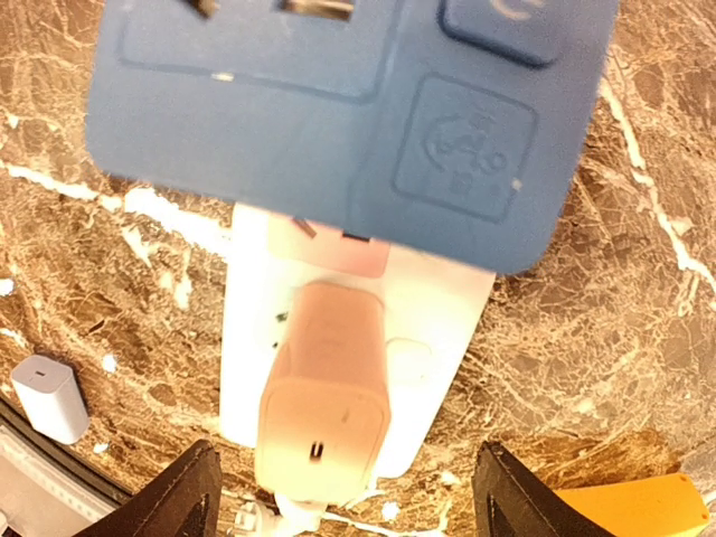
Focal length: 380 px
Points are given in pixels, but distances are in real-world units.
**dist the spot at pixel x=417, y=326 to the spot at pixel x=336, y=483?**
about 5.1 cm

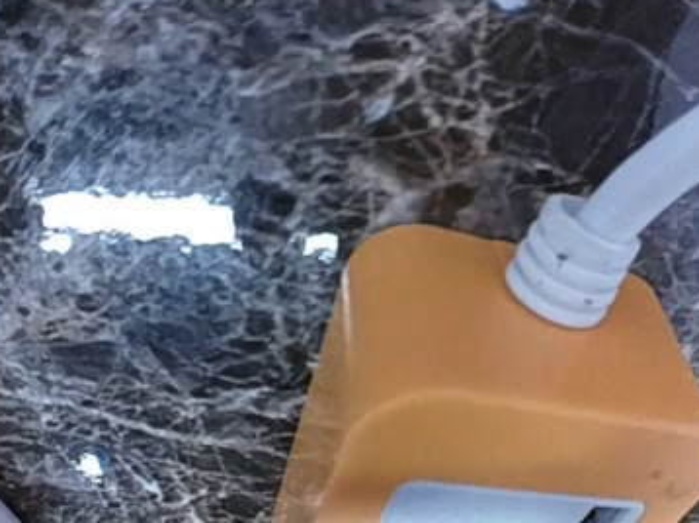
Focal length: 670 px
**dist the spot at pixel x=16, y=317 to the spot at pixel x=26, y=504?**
about 5.7 cm

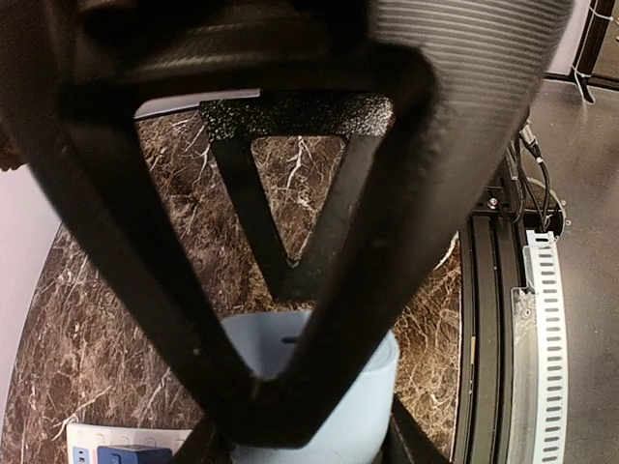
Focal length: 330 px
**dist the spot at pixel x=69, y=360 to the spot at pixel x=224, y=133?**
about 49.9 cm

